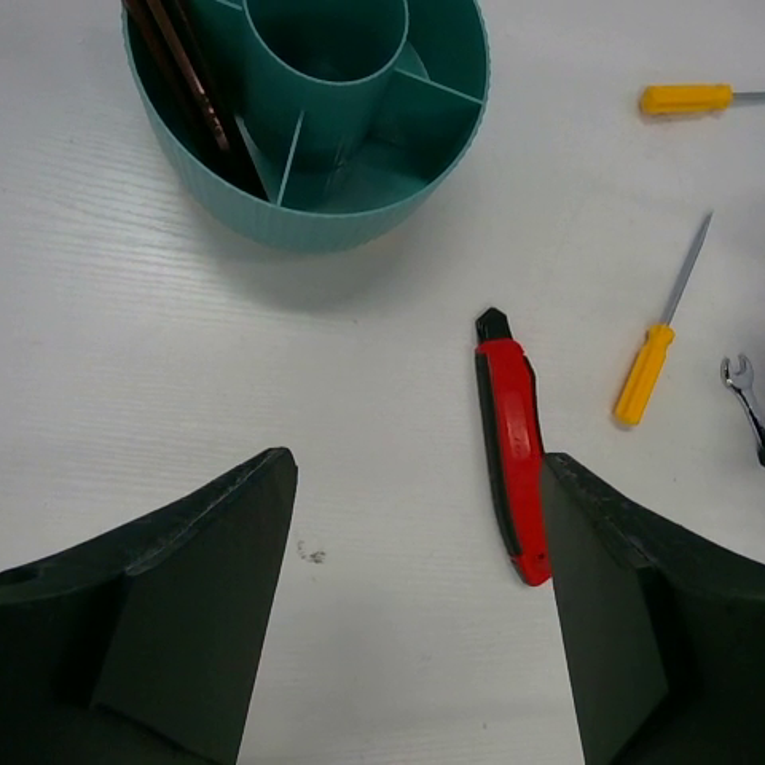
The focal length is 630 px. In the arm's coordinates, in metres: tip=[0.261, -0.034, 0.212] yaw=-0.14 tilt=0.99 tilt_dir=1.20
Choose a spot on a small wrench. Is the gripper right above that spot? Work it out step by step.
Small wrench: at (738, 381)
Spot straight below the gripper: (313, 448)
Error right in the picture: about 0.283 m
Error up in the picture: about 0.044 m
Picture right, in the arm's axes = (cos(yaw), sin(yaw)) = (cos(-0.14), sin(-0.14)) = (0.990, -0.140)
Picture up, in the arm's axes = (-sin(yaw), cos(yaw)) = (0.140, 0.990)
Move = error right * picture right + error up * picture up = 0.283 * (0.990, -0.140) + 0.044 * (0.140, 0.990) = (0.286, 0.004) m
New position = tip + move = (0.261, -0.034) + (0.286, 0.004) = (0.547, -0.030) m
Distance to move = sqrt(0.286^2 + 0.004^2) = 0.286 m
Lined up (within 0.02 m)? 0.286 >= 0.02, so no
